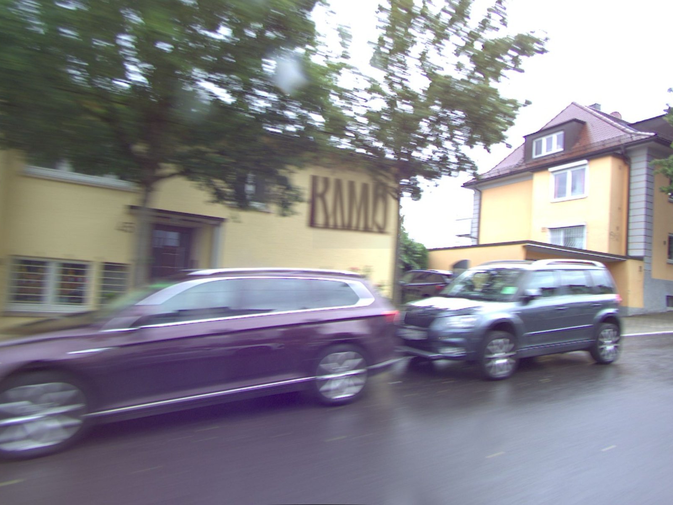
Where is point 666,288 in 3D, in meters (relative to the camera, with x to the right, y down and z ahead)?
(15.37, 1.63, 19.88)

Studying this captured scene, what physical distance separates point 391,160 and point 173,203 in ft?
18.5

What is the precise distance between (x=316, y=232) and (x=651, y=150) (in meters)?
16.9

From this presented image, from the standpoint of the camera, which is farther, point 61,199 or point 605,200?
point 605,200

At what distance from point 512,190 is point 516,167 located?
1411 mm

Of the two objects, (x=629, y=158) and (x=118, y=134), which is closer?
(x=118, y=134)

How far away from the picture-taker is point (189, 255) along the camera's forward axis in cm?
1071

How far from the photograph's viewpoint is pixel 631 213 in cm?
1932

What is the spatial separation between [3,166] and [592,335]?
12169 mm

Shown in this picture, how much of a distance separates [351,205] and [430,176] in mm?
4224

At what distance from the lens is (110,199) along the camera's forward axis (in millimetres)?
9878

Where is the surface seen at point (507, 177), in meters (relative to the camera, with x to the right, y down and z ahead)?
(10.37, -4.37, 25.69)

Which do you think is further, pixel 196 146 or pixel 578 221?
pixel 578 221

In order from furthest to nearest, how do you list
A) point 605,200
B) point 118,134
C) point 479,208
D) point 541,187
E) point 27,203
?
point 479,208
point 541,187
point 605,200
point 27,203
point 118,134

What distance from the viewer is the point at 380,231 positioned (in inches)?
540

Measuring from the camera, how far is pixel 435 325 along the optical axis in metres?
5.89

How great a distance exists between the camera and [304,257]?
40.6 feet

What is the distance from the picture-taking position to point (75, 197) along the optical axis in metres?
9.52

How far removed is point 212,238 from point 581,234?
57.6ft

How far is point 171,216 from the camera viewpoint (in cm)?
994

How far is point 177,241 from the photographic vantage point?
10671mm

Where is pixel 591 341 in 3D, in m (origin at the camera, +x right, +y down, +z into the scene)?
(4.18, 1.41, 6.95)

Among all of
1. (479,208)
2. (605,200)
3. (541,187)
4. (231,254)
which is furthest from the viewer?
(479,208)
